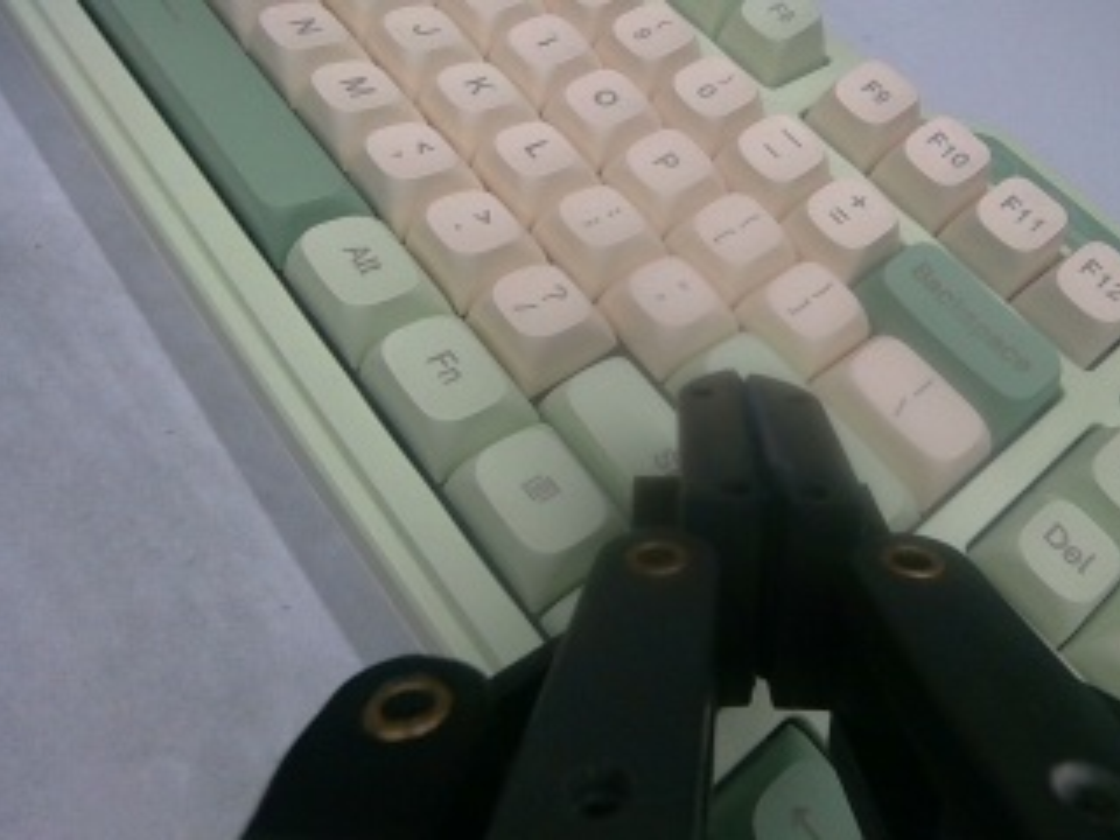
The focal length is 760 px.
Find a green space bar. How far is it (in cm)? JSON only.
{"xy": [285, 187], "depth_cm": 12.1}
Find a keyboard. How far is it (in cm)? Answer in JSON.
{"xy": [512, 211], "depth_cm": 13.1}
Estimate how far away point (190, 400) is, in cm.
12.8
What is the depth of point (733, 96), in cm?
14.6
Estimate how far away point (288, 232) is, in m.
0.120
